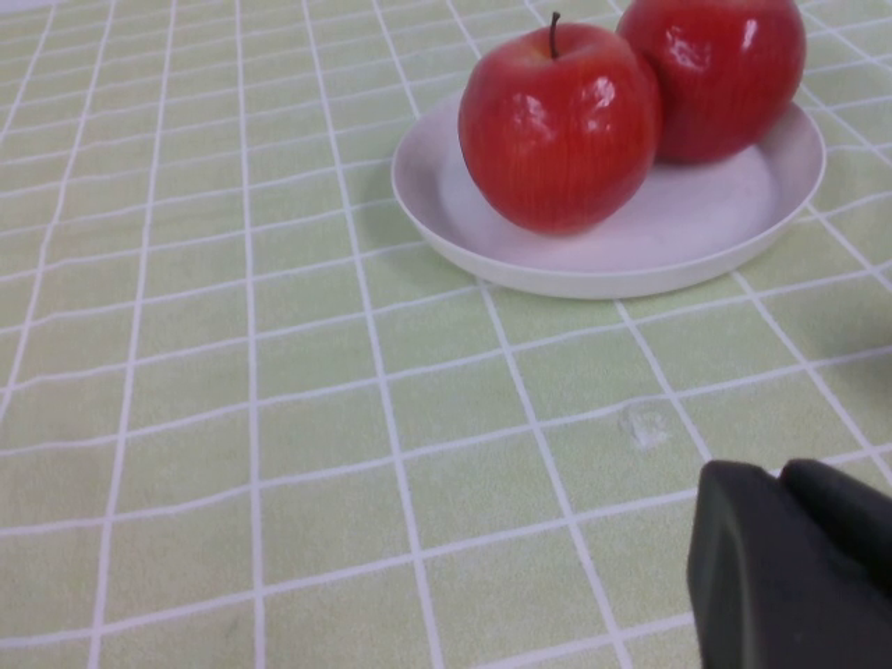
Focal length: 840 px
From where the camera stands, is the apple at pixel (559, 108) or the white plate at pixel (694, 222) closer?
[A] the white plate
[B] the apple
B
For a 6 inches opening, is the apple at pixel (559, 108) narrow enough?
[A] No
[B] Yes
B
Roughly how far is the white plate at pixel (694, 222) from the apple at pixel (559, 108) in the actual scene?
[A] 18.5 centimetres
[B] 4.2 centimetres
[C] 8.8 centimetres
C
